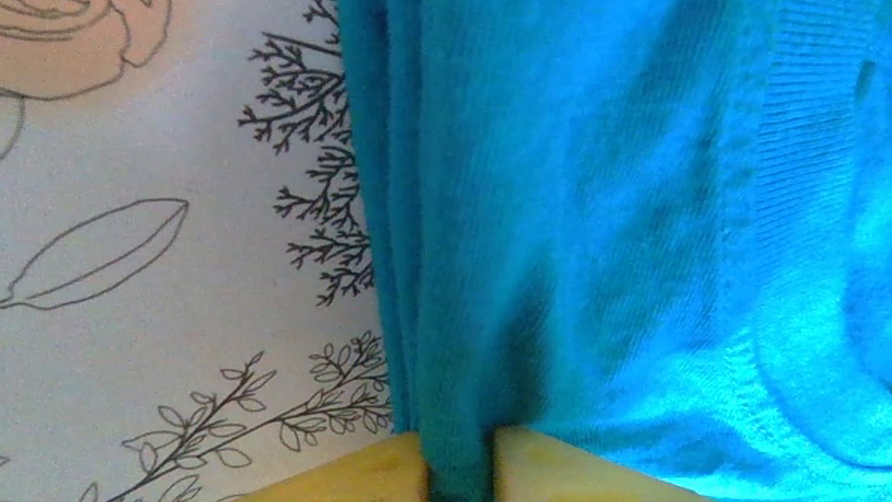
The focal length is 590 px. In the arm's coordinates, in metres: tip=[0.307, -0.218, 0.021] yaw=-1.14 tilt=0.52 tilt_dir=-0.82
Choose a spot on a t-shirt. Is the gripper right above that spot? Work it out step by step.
T-shirt: pixel (598, 183)
Going straight down, the gripper lands at: (464, 458)
Offset right in the picture ≈ 0.025 m
Offset up in the picture ≈ 0.042 m
Picture right, in the arm's axes = (cos(yaw), sin(yaw)) = (cos(-1.14), sin(-1.14)) = (0.418, -0.909)
Picture up, in the arm's axes = (-sin(yaw), cos(yaw)) = (0.909, 0.418)
Move = offset right × picture right + offset up × picture up = 0.025 × (0.418, -0.909) + 0.042 × (0.909, 0.418) = (0.049, -0.005) m
New position = tip + move = (0.307, -0.218) + (0.049, -0.005) = (0.356, -0.223) m
Distance to move = √(0.049² + (-0.005)²) = 0.049 m
Lined up (within 0.02 m)? 0.049 ≥ 0.02, so no
